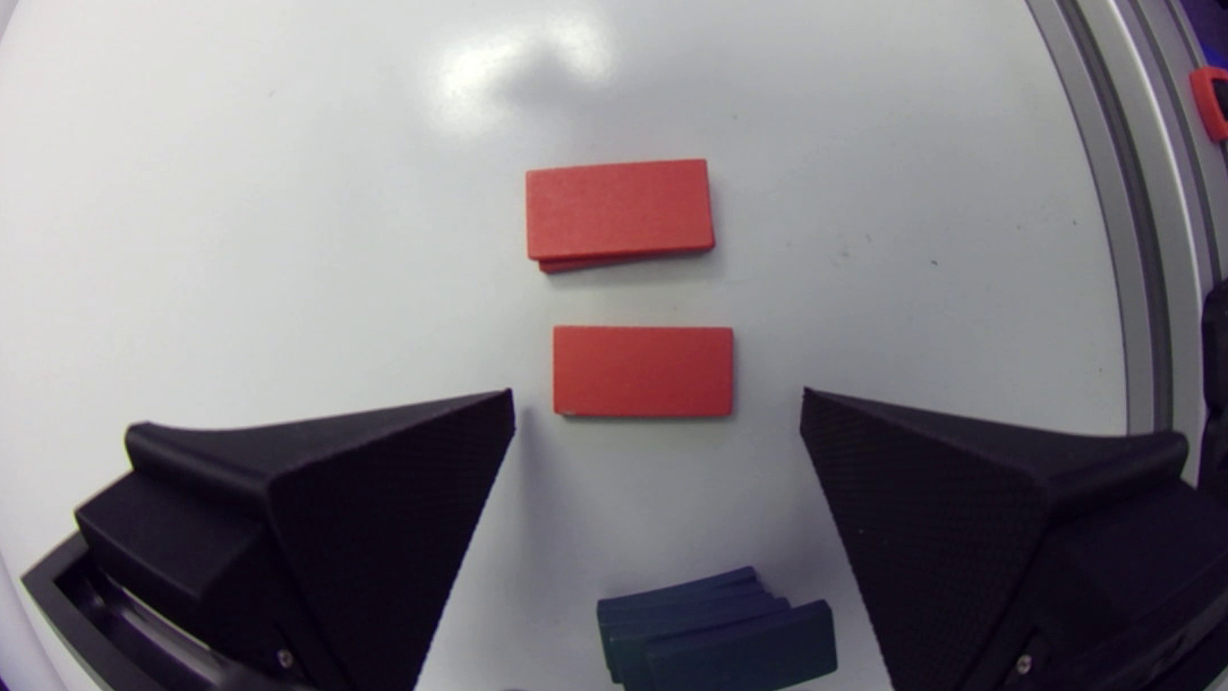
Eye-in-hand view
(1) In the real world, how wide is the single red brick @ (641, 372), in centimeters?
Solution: 2.1 centimeters
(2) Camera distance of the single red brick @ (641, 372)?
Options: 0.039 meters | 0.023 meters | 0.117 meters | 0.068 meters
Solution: 0.117 meters
